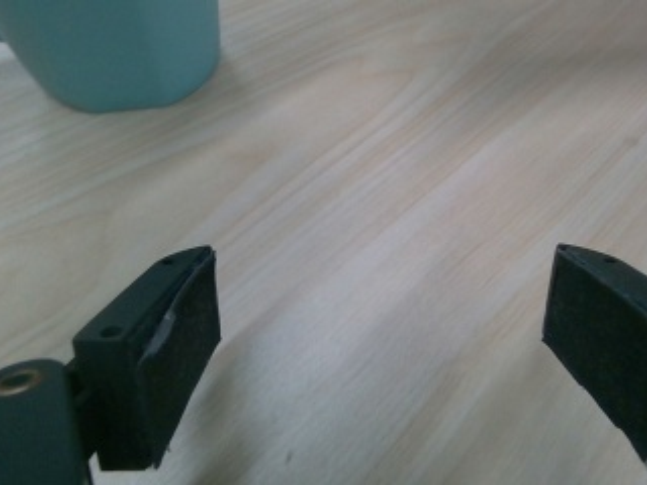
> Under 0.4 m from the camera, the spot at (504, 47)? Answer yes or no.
Yes.
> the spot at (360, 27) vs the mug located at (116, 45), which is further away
The spot at (360, 27).
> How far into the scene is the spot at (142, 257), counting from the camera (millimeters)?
Roughly 134 mm.
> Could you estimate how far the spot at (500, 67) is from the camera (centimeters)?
Roughly 19.5 cm.
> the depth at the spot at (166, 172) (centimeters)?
Roughly 15.1 cm.
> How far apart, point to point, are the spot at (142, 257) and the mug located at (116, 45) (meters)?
Roughly 0.069 m.
